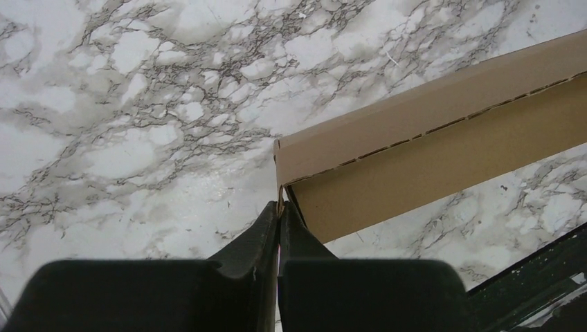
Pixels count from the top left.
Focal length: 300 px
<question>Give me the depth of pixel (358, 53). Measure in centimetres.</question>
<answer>36</answer>
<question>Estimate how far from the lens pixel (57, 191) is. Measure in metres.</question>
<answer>0.34</answer>
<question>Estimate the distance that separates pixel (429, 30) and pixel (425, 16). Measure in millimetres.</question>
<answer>18</answer>
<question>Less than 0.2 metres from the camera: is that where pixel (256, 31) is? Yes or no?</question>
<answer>No</answer>
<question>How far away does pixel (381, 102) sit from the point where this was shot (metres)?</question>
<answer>0.34</answer>
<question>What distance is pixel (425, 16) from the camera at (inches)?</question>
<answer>14</answer>
